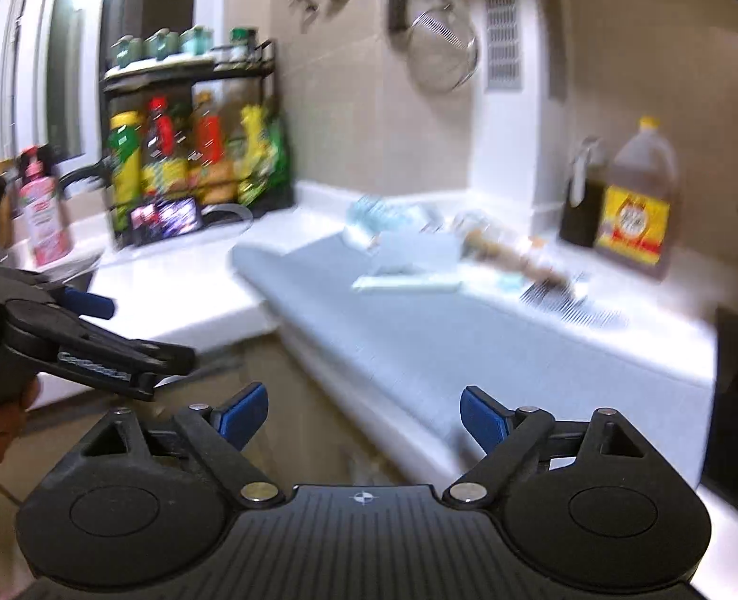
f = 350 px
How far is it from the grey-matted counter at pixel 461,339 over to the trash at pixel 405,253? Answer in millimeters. 150mm
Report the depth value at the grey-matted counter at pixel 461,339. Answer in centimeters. 28.9cm
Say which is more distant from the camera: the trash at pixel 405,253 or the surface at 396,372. the trash at pixel 405,253
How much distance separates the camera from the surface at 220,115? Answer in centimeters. 62.1cm
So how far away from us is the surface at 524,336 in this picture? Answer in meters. 0.288m
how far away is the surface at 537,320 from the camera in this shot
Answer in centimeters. 31.1cm
